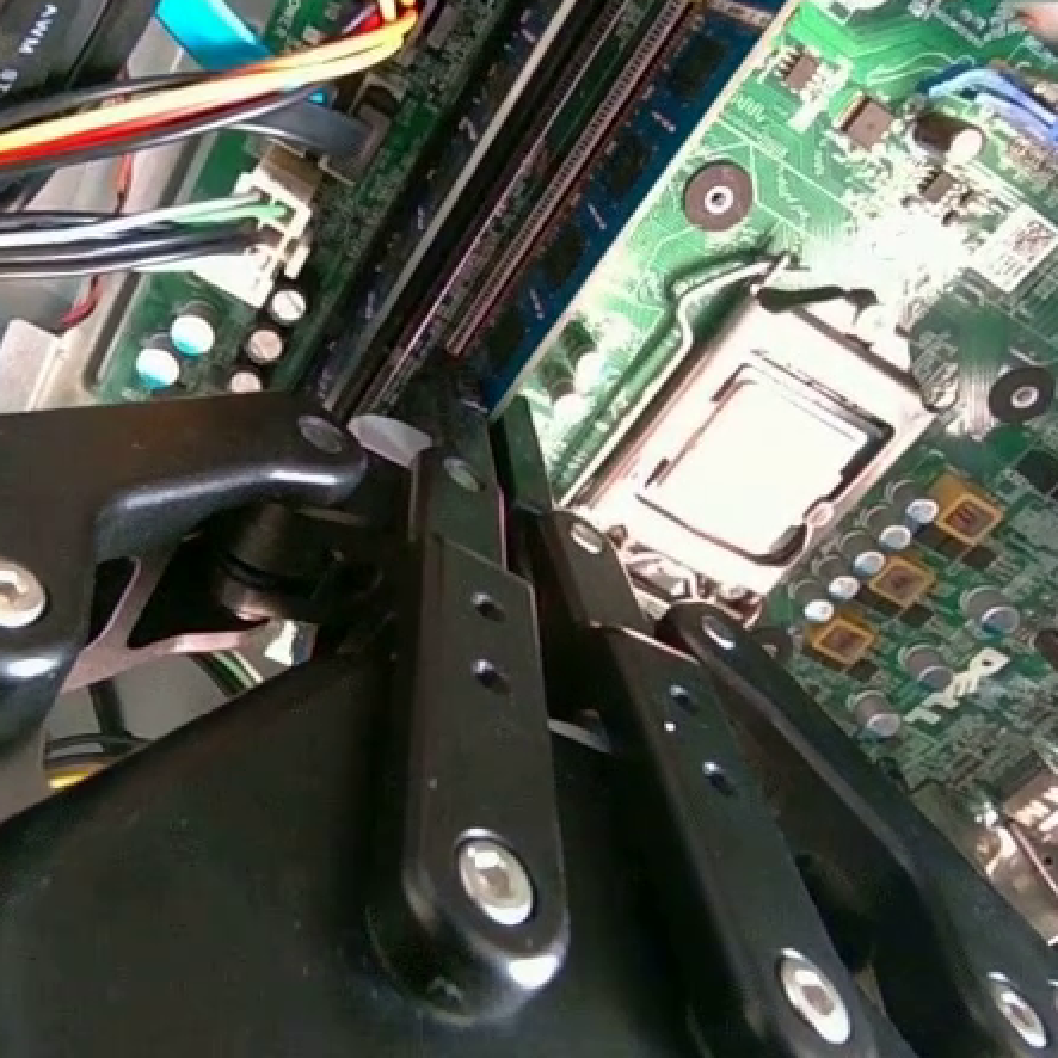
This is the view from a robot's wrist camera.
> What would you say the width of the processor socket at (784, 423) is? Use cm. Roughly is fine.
approx. 6 cm
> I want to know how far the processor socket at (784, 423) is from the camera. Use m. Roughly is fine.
approx. 0.18 m
